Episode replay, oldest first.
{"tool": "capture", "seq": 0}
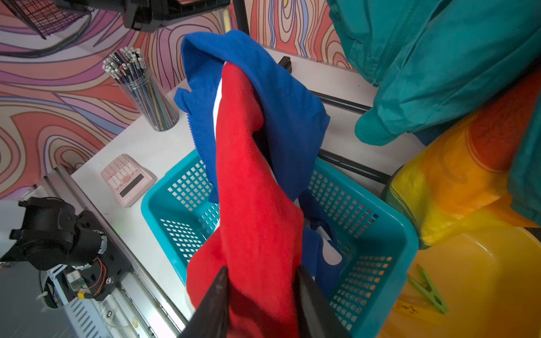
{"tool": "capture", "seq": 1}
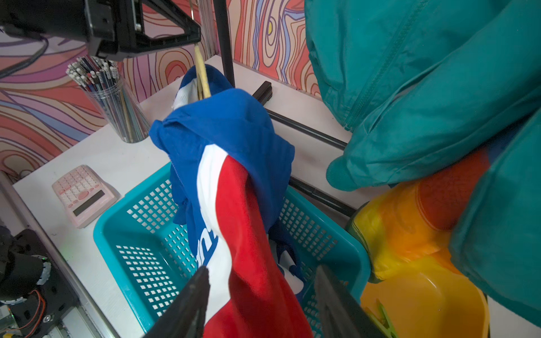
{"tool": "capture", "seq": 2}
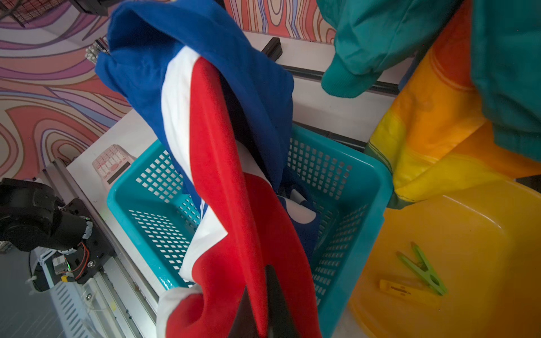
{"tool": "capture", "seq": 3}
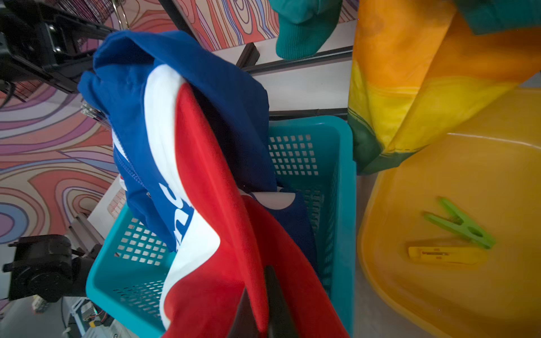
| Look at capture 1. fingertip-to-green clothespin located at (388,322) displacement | Right 20.6 centimetres; down 25.8 centimetres; forward 11.0 centimetres. |
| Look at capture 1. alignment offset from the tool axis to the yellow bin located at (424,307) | Right 28.0 centimetres; down 25.8 centimetres. |
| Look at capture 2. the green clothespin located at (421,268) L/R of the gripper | Right. |
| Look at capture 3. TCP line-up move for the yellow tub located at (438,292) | Right 18.4 centimetres; down 10.7 centimetres. |
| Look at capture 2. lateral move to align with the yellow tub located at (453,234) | Right 27.6 centimetres. |
